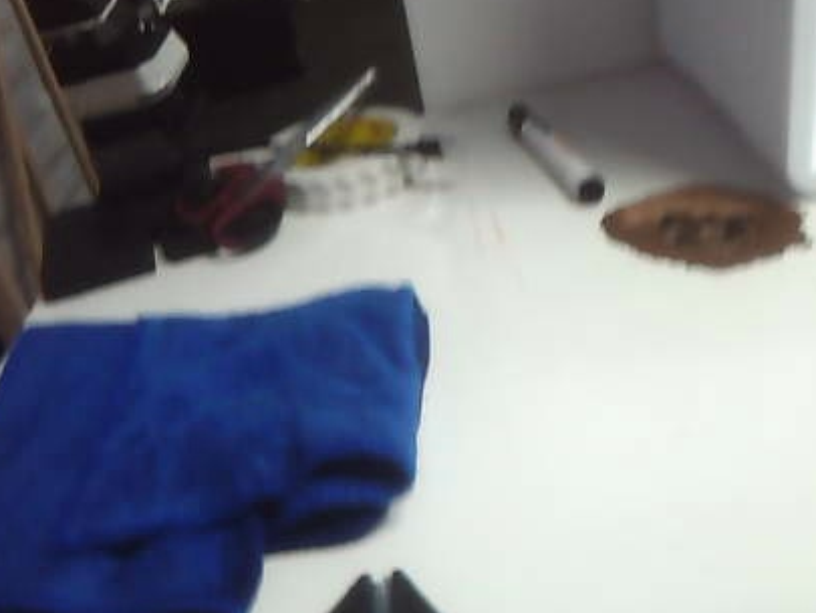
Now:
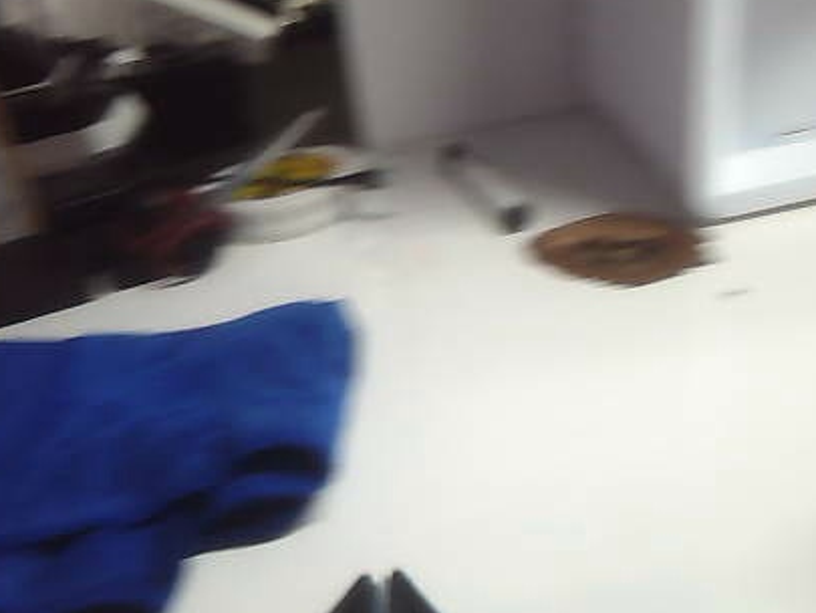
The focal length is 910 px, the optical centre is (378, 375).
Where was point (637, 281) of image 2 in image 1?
[722, 264]
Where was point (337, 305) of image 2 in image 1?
[404, 291]
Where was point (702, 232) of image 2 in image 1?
[793, 209]
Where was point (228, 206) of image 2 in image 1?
[287, 176]
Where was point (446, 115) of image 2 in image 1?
[511, 73]
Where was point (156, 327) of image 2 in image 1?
[217, 306]
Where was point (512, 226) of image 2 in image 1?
[586, 199]
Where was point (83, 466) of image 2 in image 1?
[153, 464]
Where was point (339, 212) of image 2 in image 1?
[402, 181]
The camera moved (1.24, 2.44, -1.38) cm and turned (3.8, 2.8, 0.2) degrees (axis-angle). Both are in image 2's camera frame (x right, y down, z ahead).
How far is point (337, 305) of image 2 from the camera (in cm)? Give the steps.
Same point in image 1: (404, 291)
Lens distortion: small
With the camera's turn undone = (404, 291) rotated by (-3.8, -2.8, -0.2) degrees = (359, 352)
Parallax in y = 352 - 305 = 47 px
Pixels from centre = 352 - 375 = -23 px
Depth = (focal length * move down - pixels from centre * move ahead) / parallax = (910 * 2.44 - (-23) * (-1.38)) / 47 = (2220.4 - 31.74) / 47 = 2188.66 / 47 = 46.6 cm
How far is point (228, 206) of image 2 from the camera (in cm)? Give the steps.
Same point in image 1: (287, 176)
Lens distortion: small
With the camera's turn undone = (287, 176) rotated by (-3.8, -2.8, -0.2) degrees = (243, 238)
Parallax in y = 238 - 206 = 32 px
Pixels from centre = 238 - 375 = -137 px
Depth = (focal length * move down - pixels from centre * move ahead) / parallax = (910 * 2.44 - (-137) * (-1.38)) / 32 = (2220.4 - 189.06) / 32 = 2031.34 / 32 = 63.5 cm
